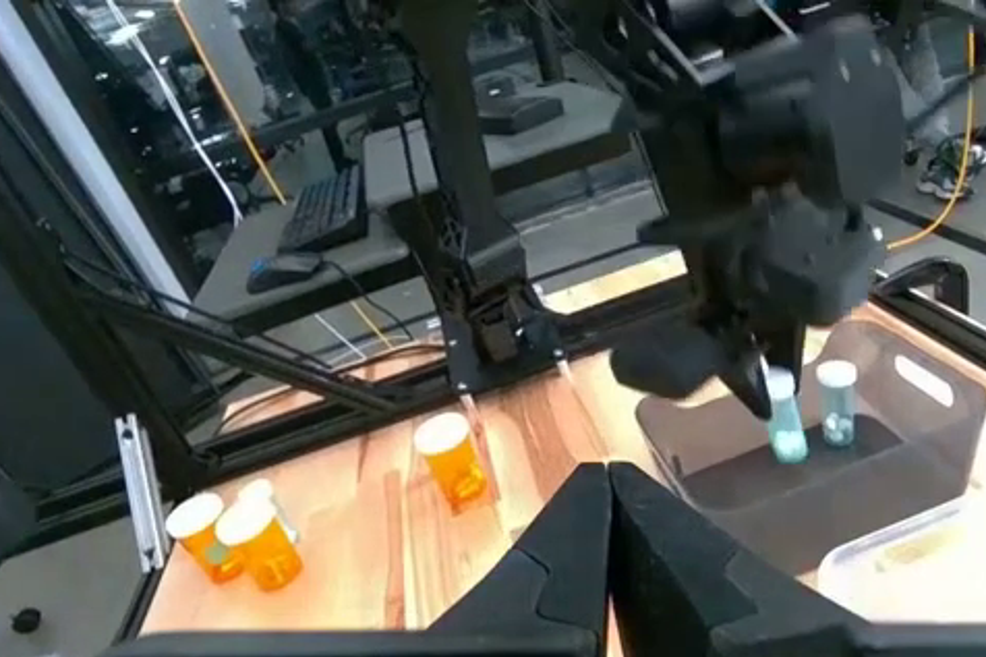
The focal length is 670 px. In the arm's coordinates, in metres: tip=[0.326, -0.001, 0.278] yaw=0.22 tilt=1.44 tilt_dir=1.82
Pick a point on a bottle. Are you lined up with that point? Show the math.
Bottle: at (837, 374)
Going straight down, the gripper lands: below the image
Error right in the image ~ 0.144 m
Error up in the image ~ 0.334 m
Image right, in the arm's axes = (cos(yaw), sin(yaw)) = (cos(0.22), sin(0.22)) = (0.976, 0.218)
Image up, in the arm's axes = (-sin(yaw), cos(yaw)) = (-0.218, 0.976)
Move = error right * image right + error up * image up = 0.144 * (0.976, 0.218) + 0.334 * (-0.218, 0.976) = (0.068, 0.357) m
Goal = tip + move = (0.326, -0.001) + (0.068, 0.357) = (0.394, 0.356) m
Distance to move = sqrt(0.068**2 + 0.357**2) = 0.363 m
Lined up (within 0.02 m)? 0.363 >= 0.02, so no
